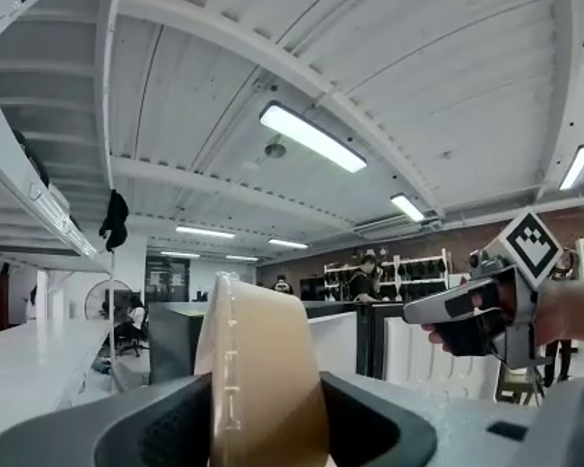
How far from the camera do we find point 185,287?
457.8 cm

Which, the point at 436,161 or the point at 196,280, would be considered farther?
the point at 196,280

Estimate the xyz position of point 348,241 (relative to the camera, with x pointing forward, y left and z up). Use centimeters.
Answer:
(496.1, -134.2, -17.8)

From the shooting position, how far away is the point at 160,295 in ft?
13.546

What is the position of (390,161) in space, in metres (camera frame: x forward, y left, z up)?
(2.410, -1.154, 0.865)

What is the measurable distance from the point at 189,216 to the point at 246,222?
124.9cm

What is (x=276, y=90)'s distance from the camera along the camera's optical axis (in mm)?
1666

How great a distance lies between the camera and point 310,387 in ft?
0.286

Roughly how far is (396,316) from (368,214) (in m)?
4.290

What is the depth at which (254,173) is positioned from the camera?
293.4 centimetres

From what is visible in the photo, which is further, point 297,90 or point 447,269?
point 447,269

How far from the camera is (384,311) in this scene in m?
0.449

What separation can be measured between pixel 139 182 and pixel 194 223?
1.818 m

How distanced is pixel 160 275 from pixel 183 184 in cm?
275.9

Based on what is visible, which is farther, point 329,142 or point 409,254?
point 409,254

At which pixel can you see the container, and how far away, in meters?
(262, 387), 0.076 meters

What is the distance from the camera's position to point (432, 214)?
3.986m

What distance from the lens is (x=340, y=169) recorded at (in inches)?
114.13
